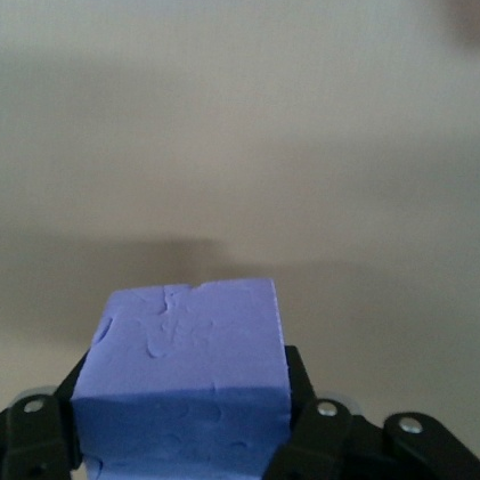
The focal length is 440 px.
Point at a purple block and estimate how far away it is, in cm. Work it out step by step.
Pixel: (181, 397)
Opposite edges: (79, 379), (287, 379)
Size in the image = 287 - 79 = 208 px
Actual size ≈ 5.5 cm
Depth = focal length · actual size / size in the image = 440 · 5.5 / 208 = 11.6 cm
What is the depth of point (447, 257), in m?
0.212
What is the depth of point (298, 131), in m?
0.195
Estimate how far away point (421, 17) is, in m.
0.177
